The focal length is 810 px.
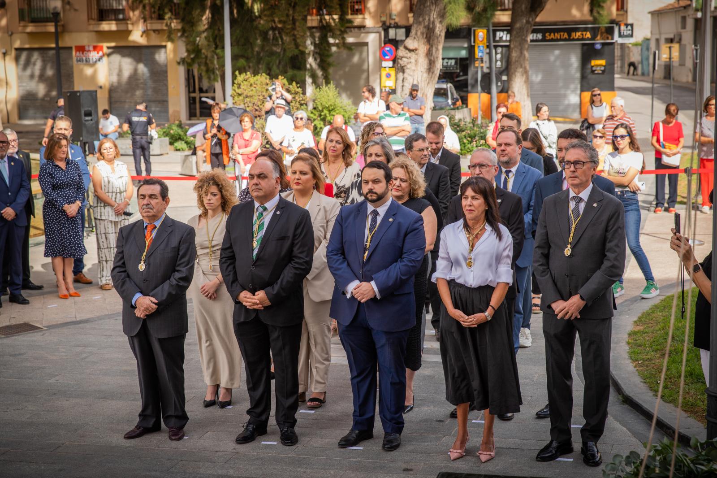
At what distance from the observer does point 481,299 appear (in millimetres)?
5438

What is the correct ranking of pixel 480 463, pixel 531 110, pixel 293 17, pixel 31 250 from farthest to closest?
pixel 531 110 > pixel 293 17 > pixel 31 250 > pixel 480 463

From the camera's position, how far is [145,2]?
1133 inches

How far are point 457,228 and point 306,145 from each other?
10416 mm

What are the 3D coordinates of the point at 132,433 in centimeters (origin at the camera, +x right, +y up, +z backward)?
(-164, -141, -592)

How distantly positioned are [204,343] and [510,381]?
2.58 meters

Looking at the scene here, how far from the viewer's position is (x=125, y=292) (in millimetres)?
5859

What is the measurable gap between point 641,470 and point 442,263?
241 cm

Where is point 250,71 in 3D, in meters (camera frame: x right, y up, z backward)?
(-3.65, 5.65, -27.42)

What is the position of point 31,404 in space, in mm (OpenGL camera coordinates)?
(-2662, -1345, -6629)

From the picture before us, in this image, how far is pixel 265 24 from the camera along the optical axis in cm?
2672

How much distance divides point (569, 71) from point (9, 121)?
94.1ft

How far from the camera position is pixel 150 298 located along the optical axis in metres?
5.74

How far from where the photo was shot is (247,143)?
15922 millimetres

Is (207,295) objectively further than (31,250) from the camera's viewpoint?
No

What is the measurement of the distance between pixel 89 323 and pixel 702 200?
1080cm

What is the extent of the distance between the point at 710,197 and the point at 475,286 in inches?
67.2

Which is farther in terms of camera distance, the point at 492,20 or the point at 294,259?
the point at 492,20

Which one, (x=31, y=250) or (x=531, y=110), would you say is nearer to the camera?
(x=31, y=250)

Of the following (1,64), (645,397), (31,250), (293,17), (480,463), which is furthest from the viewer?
(1,64)

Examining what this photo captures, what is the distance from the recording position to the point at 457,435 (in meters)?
5.75

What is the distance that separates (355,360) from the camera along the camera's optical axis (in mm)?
5773

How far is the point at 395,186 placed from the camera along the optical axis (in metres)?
6.41
